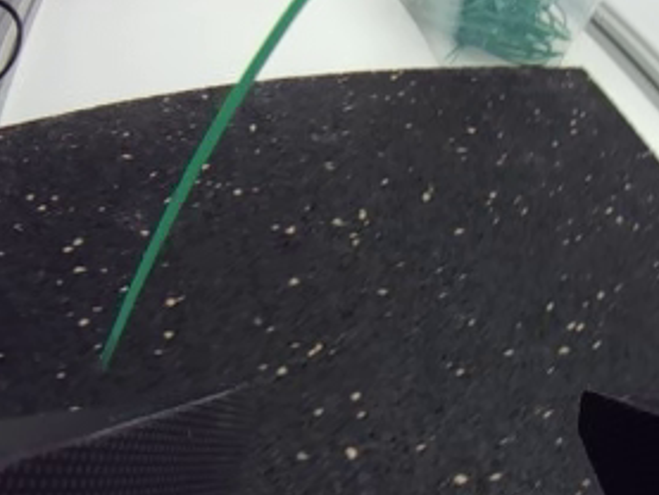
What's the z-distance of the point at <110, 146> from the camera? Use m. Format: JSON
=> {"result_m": 0.391}
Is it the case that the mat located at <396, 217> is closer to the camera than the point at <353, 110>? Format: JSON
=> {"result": true}
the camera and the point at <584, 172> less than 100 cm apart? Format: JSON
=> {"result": true}
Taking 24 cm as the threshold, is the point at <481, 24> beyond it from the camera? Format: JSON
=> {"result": true}
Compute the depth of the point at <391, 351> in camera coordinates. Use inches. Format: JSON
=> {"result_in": 12.0}
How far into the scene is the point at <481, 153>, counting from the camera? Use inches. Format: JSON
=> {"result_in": 16.3}
